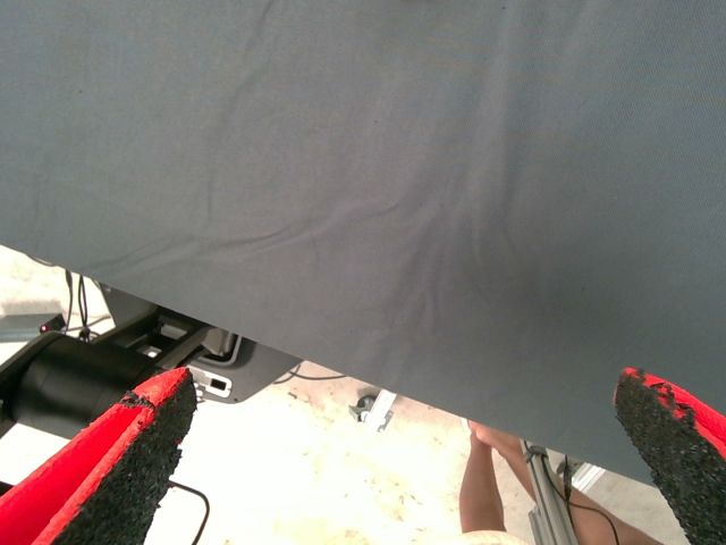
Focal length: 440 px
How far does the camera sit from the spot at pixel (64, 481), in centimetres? 6.5 cm
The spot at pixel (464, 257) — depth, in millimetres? 289 mm
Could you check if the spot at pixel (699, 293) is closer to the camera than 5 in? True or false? false
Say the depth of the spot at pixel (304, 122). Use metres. 0.266 m
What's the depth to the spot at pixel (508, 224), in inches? 10.9 in
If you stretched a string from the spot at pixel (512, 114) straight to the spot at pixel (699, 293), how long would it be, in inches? 6.7 in
